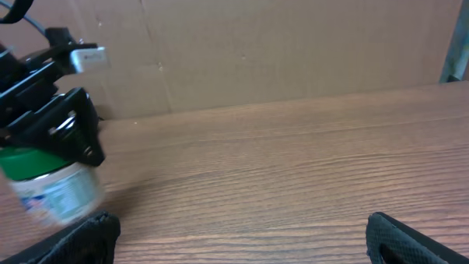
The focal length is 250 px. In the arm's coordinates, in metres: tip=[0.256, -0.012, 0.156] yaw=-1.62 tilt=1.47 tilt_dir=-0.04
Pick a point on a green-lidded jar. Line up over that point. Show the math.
Green-lidded jar: pixel (54, 183)
Where the gripper would land: below the image
Error right in the image ≈ -0.189 m
Error up in the image ≈ 0.112 m
Image right, in the arm's axes = (cos(yaw), sin(yaw)) = (cos(-1.62), sin(-1.62)) = (-0.049, -0.999)
Image up, in the arm's axes = (-sin(yaw), cos(yaw)) = (0.999, -0.049)
Move = error right * image right + error up * image up = -0.189 * (-0.049, -0.999) + 0.112 * (0.999, -0.049) = (0.121, 0.183) m
Target = tip + move = (0.256, -0.012) + (0.121, 0.183) = (0.377, 0.171) m
Length of the move = sqrt(0.121^2 + 0.183^2) = 0.219 m
Already lined up (within 0.02 m)? 0.219 >= 0.02, so no
